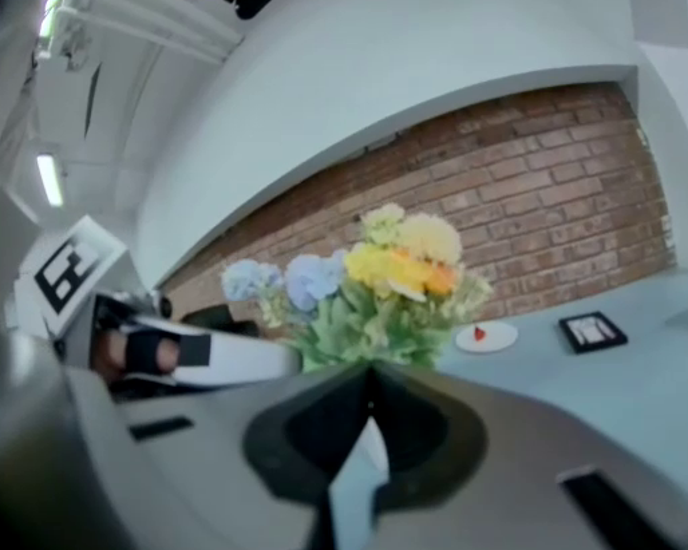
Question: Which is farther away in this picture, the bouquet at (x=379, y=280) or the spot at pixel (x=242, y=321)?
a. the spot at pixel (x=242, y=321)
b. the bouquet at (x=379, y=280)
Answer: a.

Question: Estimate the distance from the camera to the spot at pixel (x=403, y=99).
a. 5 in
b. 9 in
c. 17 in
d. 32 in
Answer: c.

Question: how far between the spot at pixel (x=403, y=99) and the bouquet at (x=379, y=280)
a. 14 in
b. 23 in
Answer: b.

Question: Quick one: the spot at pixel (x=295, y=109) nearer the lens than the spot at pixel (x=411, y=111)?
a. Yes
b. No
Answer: b.

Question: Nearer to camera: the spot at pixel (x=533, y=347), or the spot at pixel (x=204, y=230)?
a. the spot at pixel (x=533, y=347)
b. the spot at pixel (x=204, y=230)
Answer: a.

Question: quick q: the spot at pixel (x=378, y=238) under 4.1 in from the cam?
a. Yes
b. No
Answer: b.

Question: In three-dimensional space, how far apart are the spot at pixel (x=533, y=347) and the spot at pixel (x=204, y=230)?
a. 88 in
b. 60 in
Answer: b.

